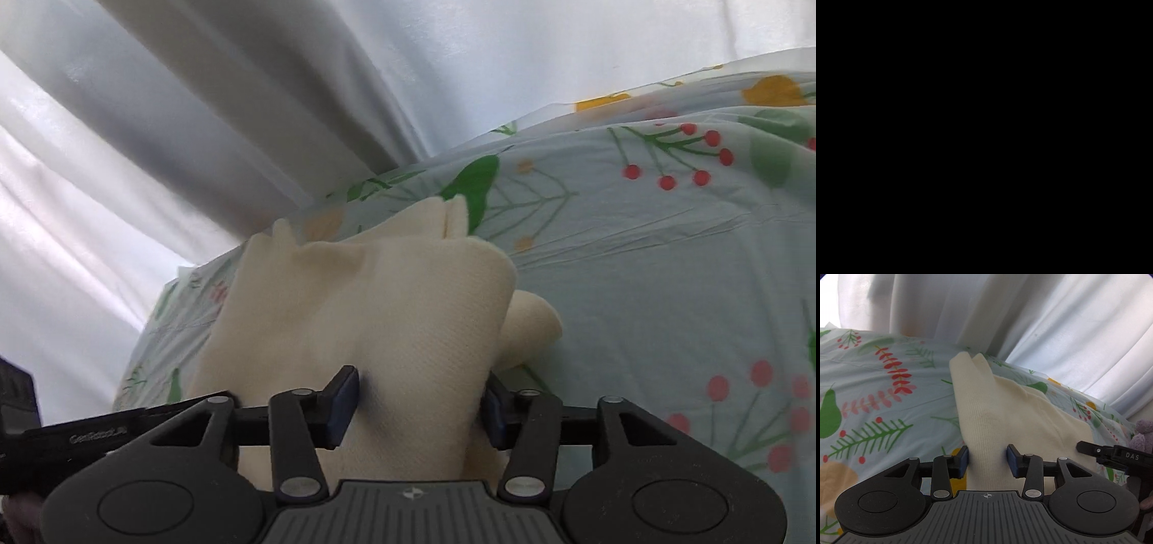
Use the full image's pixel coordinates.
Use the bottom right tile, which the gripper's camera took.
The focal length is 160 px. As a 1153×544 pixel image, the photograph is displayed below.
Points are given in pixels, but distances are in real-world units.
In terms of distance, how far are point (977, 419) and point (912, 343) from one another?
0.24m

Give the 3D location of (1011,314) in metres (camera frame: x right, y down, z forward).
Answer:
(0.054, -0.216, 0.296)

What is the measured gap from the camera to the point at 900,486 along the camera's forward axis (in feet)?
0.20

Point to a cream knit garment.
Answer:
(1028, 415)

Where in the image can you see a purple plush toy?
[1142,438]

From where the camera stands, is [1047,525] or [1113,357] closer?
[1047,525]

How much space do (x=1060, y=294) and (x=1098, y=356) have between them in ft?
0.80

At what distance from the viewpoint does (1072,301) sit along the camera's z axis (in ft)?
0.81

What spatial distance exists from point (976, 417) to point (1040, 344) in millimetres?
314

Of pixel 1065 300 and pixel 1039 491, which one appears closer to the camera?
pixel 1039 491

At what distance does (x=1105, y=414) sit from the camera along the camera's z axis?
0.47 meters

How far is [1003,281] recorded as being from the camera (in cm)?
21.4

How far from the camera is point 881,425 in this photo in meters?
0.18

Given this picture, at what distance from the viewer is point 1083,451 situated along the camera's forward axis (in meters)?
0.20

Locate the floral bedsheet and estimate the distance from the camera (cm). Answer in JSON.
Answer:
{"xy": [882, 403], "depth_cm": 19.3}

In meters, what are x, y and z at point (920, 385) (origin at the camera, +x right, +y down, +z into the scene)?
(-0.109, -0.044, 0.237)

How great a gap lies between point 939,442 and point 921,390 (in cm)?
9.2

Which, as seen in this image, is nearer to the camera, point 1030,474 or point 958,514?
point 958,514

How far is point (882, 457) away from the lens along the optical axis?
0.508ft

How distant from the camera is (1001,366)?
33.9 cm
